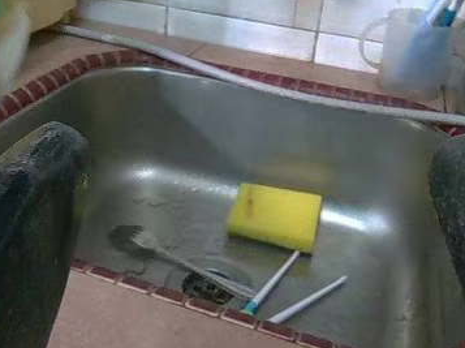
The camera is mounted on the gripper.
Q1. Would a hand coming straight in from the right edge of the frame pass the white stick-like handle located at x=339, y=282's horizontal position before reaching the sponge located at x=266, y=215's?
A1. yes

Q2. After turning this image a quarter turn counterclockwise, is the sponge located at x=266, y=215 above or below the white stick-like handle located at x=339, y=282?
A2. below

